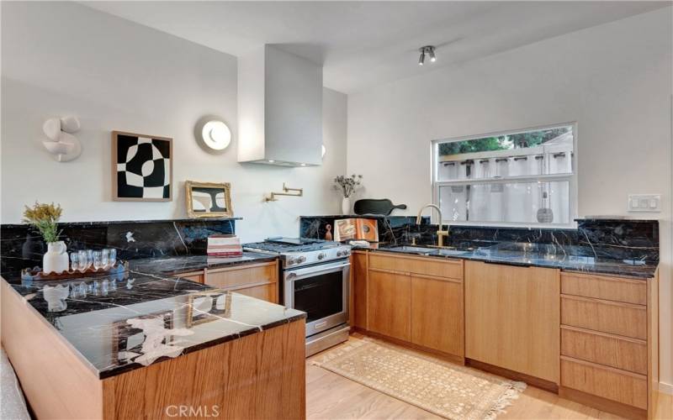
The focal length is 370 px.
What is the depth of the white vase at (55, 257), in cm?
198.5
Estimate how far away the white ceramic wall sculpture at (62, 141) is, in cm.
229.3
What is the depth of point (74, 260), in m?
2.037
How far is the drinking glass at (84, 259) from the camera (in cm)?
205.9
